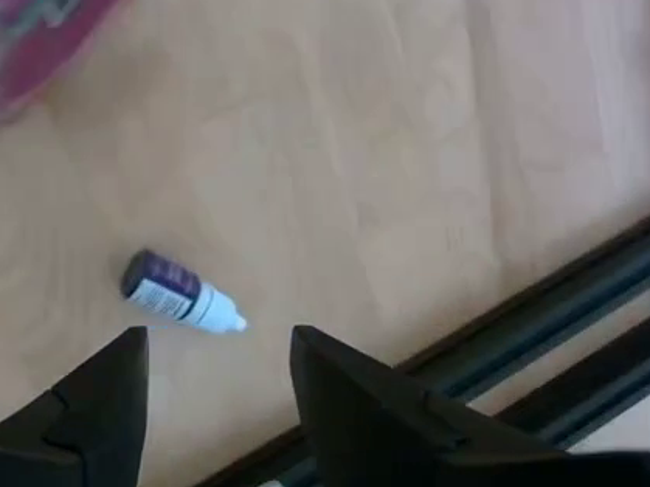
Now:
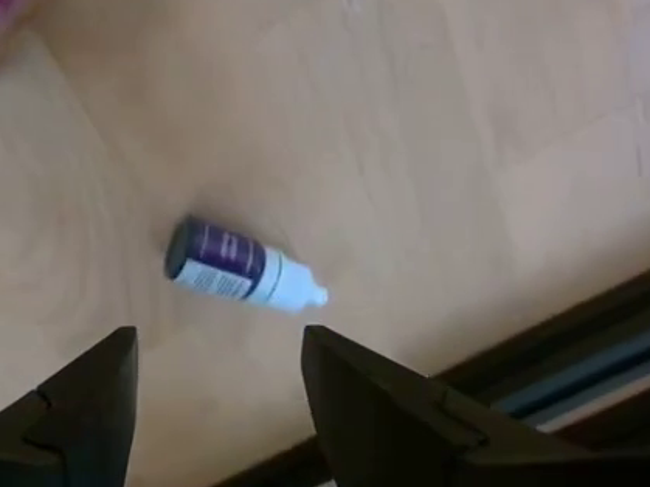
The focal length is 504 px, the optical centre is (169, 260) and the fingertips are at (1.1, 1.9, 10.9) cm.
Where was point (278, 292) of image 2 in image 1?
[208, 315]
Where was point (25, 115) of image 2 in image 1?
[23, 160]
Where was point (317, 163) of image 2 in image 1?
[238, 217]
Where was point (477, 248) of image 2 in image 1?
[350, 295]
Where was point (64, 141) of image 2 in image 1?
[51, 183]
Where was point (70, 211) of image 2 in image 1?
[48, 237]
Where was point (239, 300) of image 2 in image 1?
[177, 319]
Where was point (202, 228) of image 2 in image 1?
[154, 257]
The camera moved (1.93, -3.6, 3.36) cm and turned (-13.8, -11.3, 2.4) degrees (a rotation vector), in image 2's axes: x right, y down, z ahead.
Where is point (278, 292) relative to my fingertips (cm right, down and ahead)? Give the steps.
Same point in image 1: (208, 315)
Lens distortion: small
Corrected for the turn = (208, 315) rotated by (13.8, 11.3, -2.4) degrees = (311, 188)
Disparity in y = 188 - 292 = -104 px
Pixels from centre = 188 - 260 = -72 px
Depth = (focal length * move down - pixels from centre * move ahead) / disparity = (504 * (-3.6) - (-72) * 3.36) / (-104) = (-1814.4 - (-241.92)) / (-104) = -1572.48 / (-104) = 15.1 cm
Right of the camera = (x - centre x) * depth / focal length = (278 - 169) * 15.1 / 504 = 3.3 cm
Down from the camera = (y - centre y) * depth / focal length = (292 - 260) * 15.1 / 504 = 1.0 cm
From the fingertips = (right, down, depth) - fingertips = (3.3, 1.0, 15.1) - (1.1, 1.9, 10.9) = (2.2, -0.9, 4.2) cm
Between the fingers? no
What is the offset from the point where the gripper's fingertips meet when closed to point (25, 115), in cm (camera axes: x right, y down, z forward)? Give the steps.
Same point in image 1: (23, 160)
Lens distortion: small
Corrected for the turn = (23, 160) rotated by (13.8, 11.3, -2.4) degrees = (113, 36)
Disparity in x = 113 - 25 = 88 px
Pixels from centre = 113 - 169 = -56 px
Depth = (focal length * move right - pixels from centre * move ahead) / disparity = (504 * 1.93 - (-56) * 3.36) / 88 = (972.72 - (-188.16)) / 88 = 1160.88 / 88 = 13.2 cm
Right of the camera = (x - centre x) * depth / focal length = (25 - 169) * 13.2 / 504 = -3.8 cm
Down from the camera = (y - centre y) * depth / focal length = (115 - 260) * 13.2 / 504 = -3.8 cm
From the fingertips = (right, down, depth) - fingertips = (-3.8, -3.8, 13.2) - (1.1, 1.9, 10.9) = (-4.9, -5.7, 2.3) cm
Between the fingers? no
